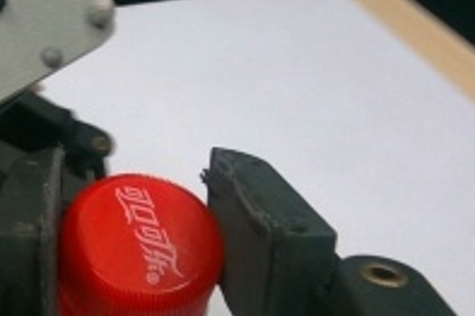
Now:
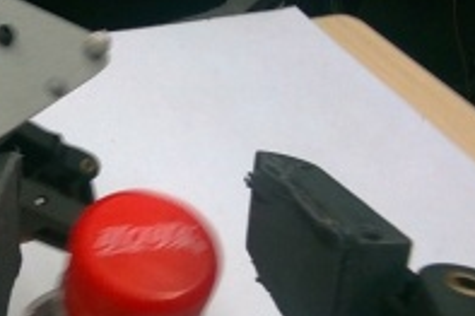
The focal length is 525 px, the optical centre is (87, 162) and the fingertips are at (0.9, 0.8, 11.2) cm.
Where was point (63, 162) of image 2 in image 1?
[75, 140]
